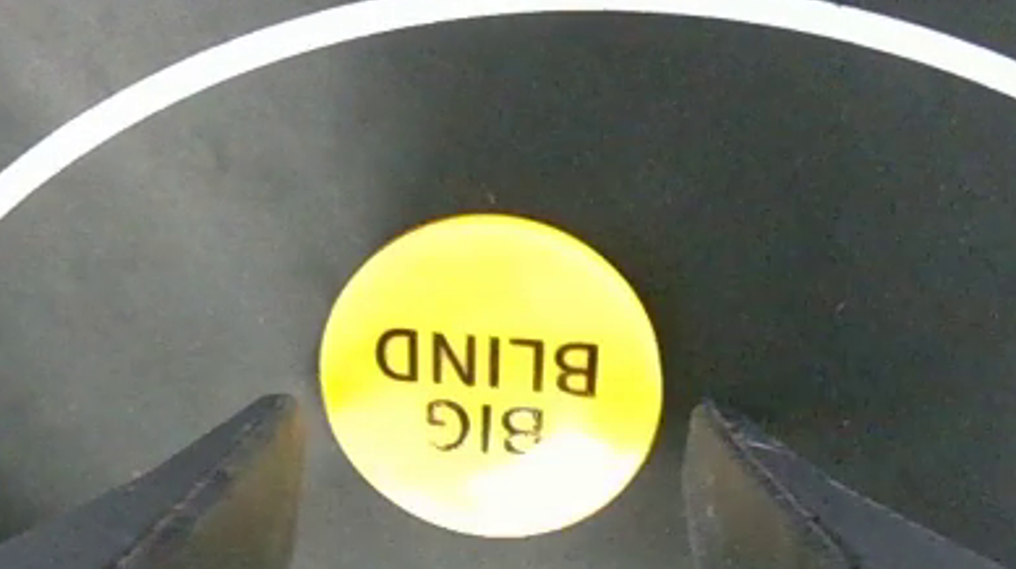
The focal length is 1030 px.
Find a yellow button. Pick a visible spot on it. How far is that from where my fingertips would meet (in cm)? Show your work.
Where the fingertips would meet: at (493, 423), depth ≈ 14.9 cm
Yellow button: at (494, 395), depth ≈ 14.4 cm
Ahead = object depth - fingertip depth = 14.4 - 14.9 = -0.5 cm
Right of the fingertips ≈ 0.0 cm
Down from the fingertips ≈ -0.5 cm
Total distance = √(ahead² + right² + down²) = √((-0.5)² + 0.0² + (-0.5)²) = 0.7 cm
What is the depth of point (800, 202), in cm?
14.2
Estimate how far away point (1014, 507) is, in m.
0.154
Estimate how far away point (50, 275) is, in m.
0.156
